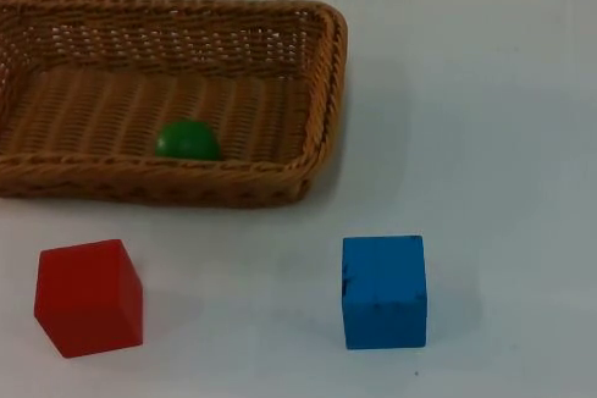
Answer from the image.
need width of the red cube
(Unit: metres) Tell me briefly. Just about 0.068 m.
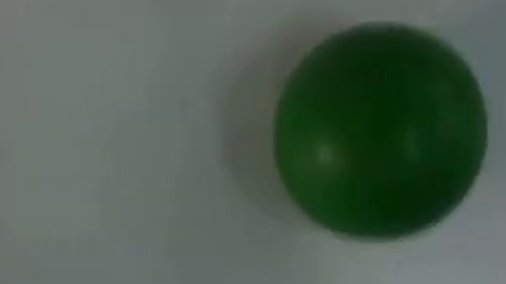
need width of the ball
(Unit: metres) Tell me briefly. Just about 0.042 m.
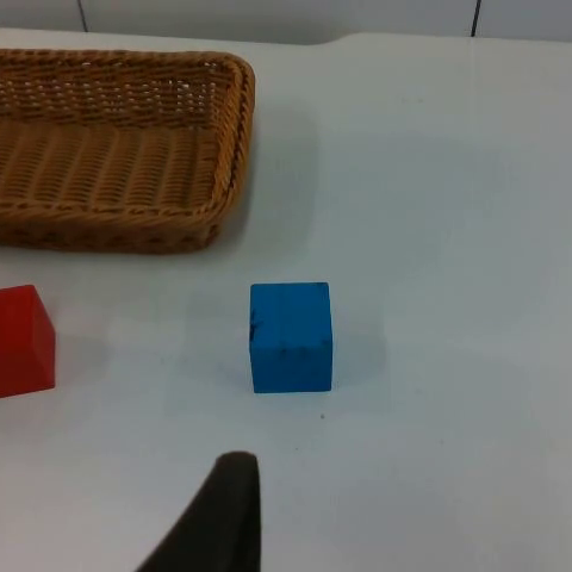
need width of the blue cube
(Unit: metres) Tell me briefly. Just about 0.049 m.
